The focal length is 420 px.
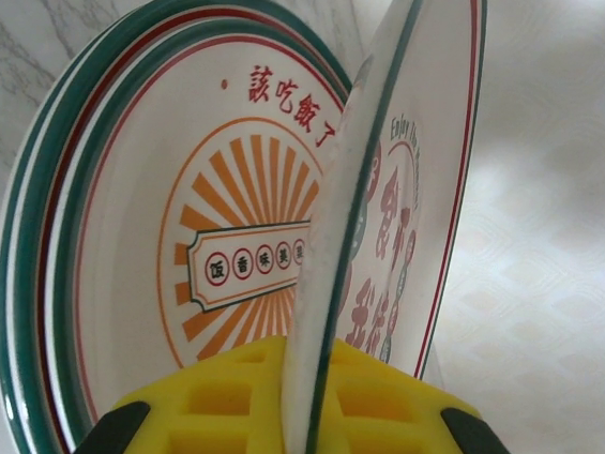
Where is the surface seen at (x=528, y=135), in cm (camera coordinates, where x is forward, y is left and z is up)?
(28.1, -15.0, 6.1)

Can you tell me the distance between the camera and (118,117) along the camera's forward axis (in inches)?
3.90

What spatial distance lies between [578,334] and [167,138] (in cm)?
36.4

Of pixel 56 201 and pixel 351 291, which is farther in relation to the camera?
pixel 351 291

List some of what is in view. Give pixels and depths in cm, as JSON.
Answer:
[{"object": "matching plate", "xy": [422, 135], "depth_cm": 14.7}]

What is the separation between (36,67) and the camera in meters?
0.110

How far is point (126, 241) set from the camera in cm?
10.7

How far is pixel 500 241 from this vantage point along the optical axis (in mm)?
330

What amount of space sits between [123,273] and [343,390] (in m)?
0.066

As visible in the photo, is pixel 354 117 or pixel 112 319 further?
pixel 112 319

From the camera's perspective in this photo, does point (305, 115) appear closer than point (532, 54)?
Yes

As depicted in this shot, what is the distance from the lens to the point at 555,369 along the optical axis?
372mm

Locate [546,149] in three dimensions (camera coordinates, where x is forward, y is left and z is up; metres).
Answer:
(0.280, -0.162, 0.051)

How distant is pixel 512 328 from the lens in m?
0.369

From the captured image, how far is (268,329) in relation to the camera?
0.160 m

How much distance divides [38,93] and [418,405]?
0.118 meters

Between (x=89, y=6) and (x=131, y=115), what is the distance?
0.048 metres

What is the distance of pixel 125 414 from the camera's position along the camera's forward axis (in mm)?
60
